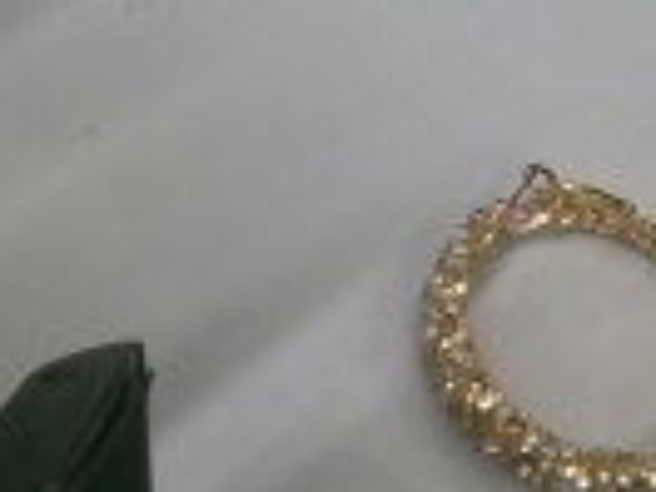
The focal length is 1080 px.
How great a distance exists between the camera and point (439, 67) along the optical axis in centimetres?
16.7

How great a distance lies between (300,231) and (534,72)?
0.155 ft

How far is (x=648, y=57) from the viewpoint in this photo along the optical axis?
17.2cm

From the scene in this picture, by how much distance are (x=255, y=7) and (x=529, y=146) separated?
0.05 m

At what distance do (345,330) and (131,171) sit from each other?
0.125 feet

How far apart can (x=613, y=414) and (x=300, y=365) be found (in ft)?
0.13

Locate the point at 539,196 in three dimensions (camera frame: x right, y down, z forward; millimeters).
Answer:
(30, -7, 154)

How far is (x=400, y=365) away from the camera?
13.8 centimetres

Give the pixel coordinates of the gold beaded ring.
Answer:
[578,340]

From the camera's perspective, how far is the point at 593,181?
0.16 m

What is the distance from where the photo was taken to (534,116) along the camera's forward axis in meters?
0.16

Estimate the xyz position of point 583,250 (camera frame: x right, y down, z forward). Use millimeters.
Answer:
(36, 1, 151)

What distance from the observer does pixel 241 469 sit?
5.07 inches

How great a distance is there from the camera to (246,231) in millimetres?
148

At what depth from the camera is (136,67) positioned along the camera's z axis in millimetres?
162
